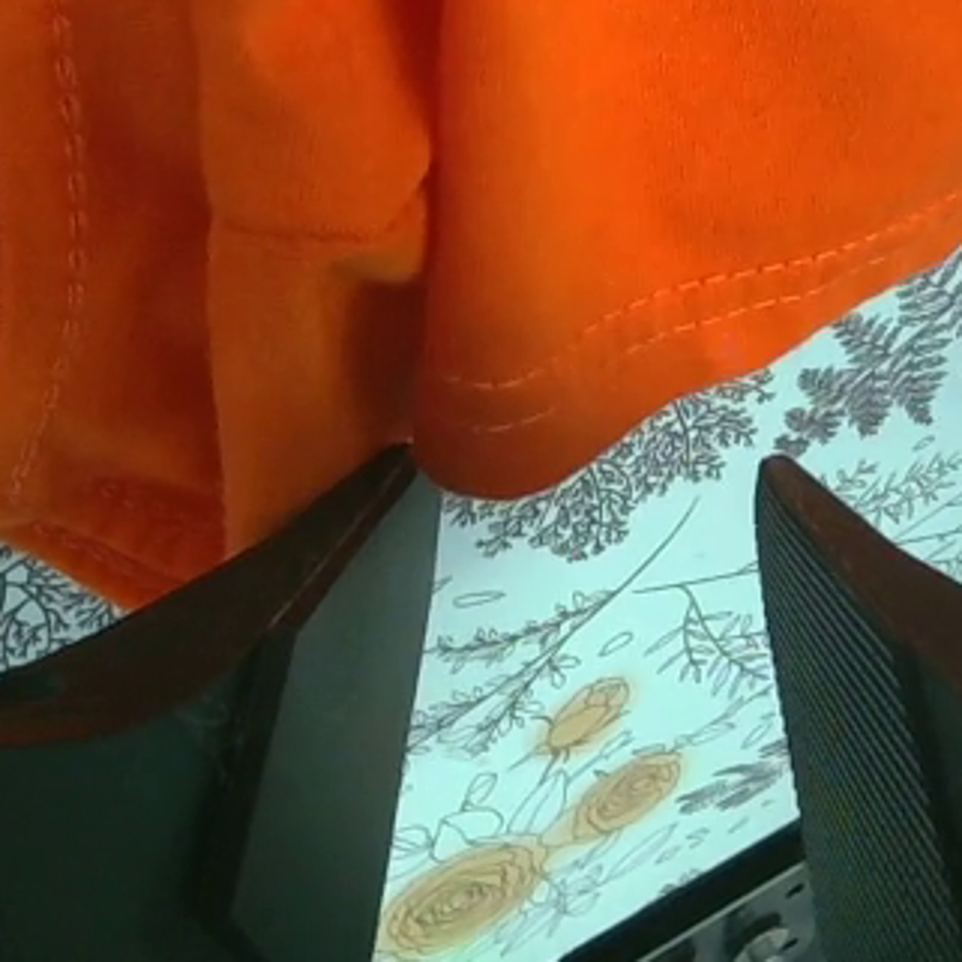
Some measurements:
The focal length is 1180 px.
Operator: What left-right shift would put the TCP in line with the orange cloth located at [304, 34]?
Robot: left by 0.8 in
